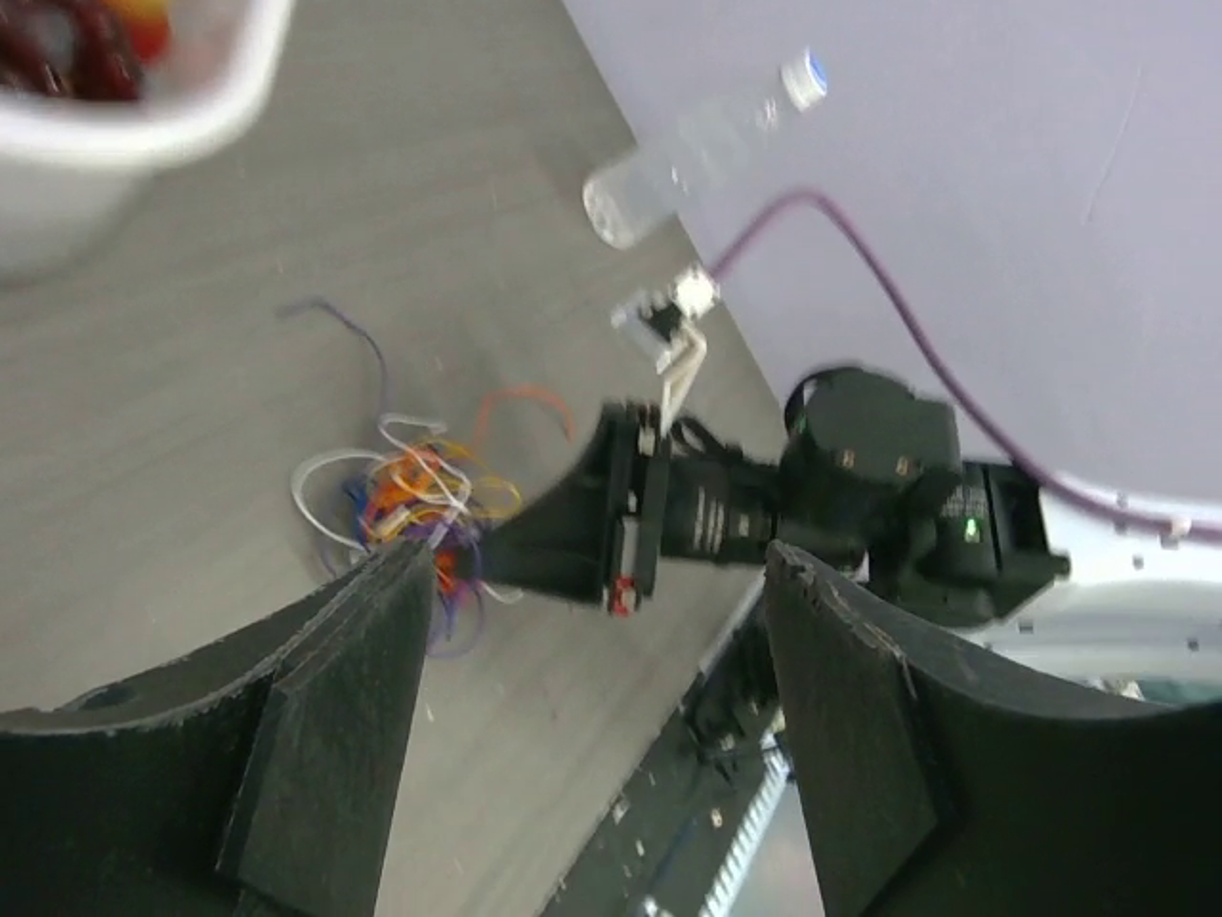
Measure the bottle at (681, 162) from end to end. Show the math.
Actual size ≈ 21.2 cm
Opposite edges: (593, 224), (819, 67)
Size in pixels = √((819 - 593)² + (224 - 67)²) = 275 px
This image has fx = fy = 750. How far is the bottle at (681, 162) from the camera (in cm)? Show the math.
Depth = focal length × actual size / size in pixels = 750 × 21.2 / 275 = 57.8 cm
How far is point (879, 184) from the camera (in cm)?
69.2
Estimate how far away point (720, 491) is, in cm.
36.6
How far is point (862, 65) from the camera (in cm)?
66.0
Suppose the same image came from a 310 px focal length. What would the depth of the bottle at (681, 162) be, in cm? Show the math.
Depth = focal length × actual size / size in pixels = 310 × 21.2 / 275 = 23.9 cm
